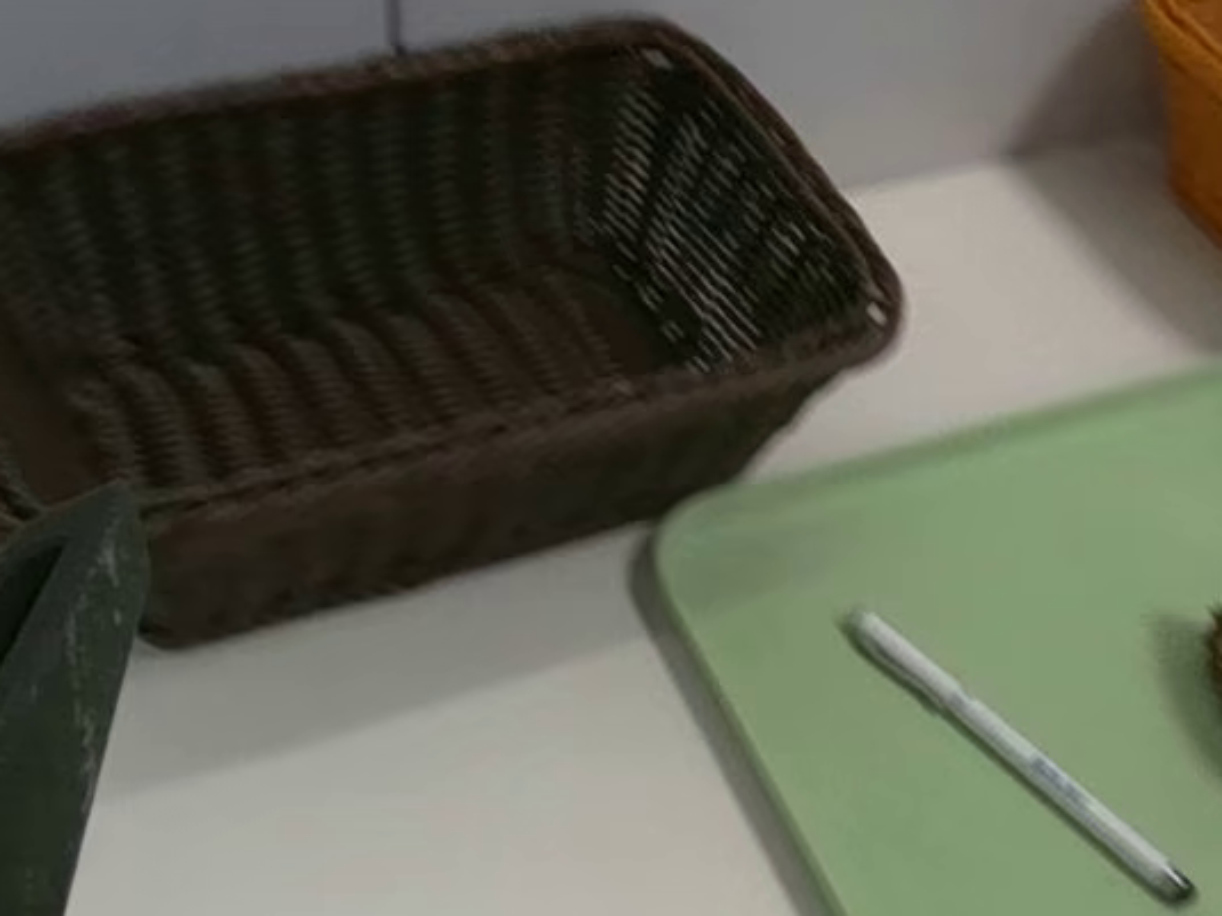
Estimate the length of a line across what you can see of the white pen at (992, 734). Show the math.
Actual size: about 13.7 cm
Edges: (851, 617), (1190, 899)
Size in the image = sqrt((1190 - 851)^2 + (899 - 617)^2) = 441 px
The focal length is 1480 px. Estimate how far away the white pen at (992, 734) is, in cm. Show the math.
Distance from the camera = focal length * actual size / size in the image = 1480 * 13.7 / 441 = 46.0 cm
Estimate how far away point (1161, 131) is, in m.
0.727
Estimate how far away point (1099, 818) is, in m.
0.455
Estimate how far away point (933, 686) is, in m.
0.487
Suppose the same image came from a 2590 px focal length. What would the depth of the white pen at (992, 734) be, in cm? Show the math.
Distance from the camera = focal length * actual size / size in the image = 2590 * 13.7 / 441 = 80.5 cm
